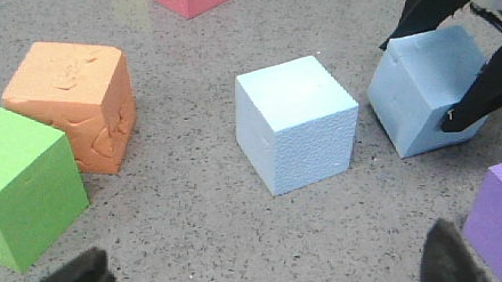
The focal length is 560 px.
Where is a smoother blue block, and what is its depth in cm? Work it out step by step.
Position in the image: (427, 70)
Endpoints: (417, 34), (441, 147)
Size in the image = √((441 - 417)² + (147 - 34)²) = 116 px
Physical size ≈ 8.0 cm
Depth = focal length · physical size / size in the image = 560 · 8.0 / 116 = 38.6 cm
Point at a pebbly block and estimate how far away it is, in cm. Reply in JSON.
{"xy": [296, 115], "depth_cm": 33.8}
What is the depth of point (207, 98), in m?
0.437
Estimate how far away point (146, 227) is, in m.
0.347
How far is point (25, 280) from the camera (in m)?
0.318
